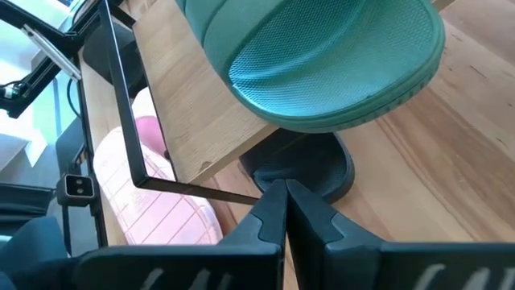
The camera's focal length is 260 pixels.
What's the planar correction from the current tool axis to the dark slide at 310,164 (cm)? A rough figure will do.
3 centimeters right; 5 centimeters down
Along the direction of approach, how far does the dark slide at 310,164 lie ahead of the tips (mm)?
135 millimeters
